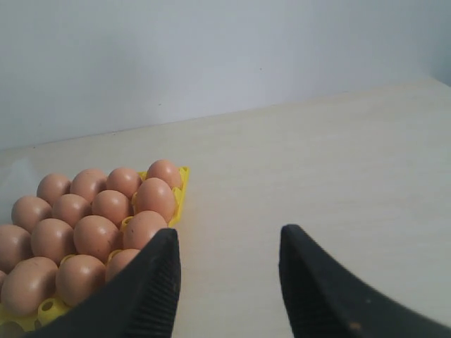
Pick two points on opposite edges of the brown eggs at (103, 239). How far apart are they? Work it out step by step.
Physical size ≈ 4.8 cm
Edge pixels: (74, 229), (120, 246)
Size in pixels = √((120 − 74)² + (246 − 229)²) = 49 px
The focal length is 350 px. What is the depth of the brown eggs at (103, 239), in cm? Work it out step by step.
Distance = focal length × physical size / size in pixels = 350 × 4.8 / 49 = 34.3 cm
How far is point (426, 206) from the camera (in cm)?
39.1
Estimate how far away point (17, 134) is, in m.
0.718
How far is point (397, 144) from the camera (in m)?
0.509
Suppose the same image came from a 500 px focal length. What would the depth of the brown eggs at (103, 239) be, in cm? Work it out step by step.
Distance = focal length × physical size / size in pixels = 500 × 4.8 / 49 = 49.0 cm
